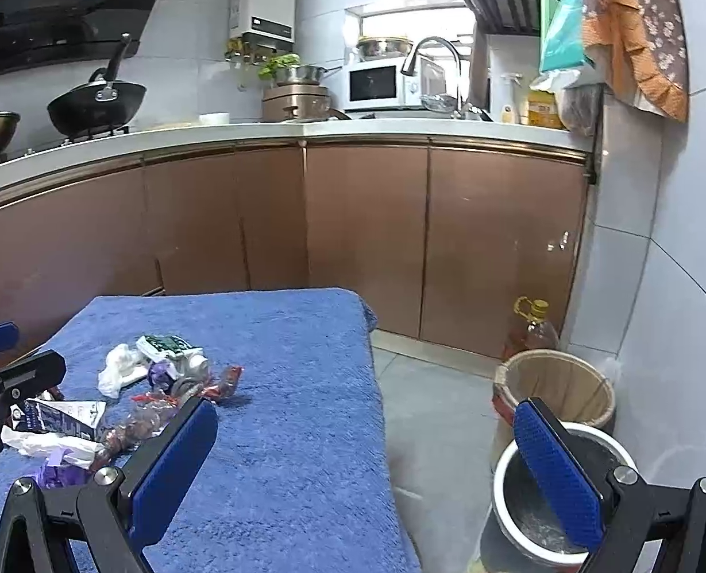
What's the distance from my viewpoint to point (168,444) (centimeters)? 7.7
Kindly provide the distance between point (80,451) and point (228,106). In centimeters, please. 160.3
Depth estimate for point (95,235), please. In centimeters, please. 60.9
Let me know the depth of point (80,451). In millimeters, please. 227
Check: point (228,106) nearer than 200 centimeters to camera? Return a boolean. true
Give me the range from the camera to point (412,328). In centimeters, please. 118.8
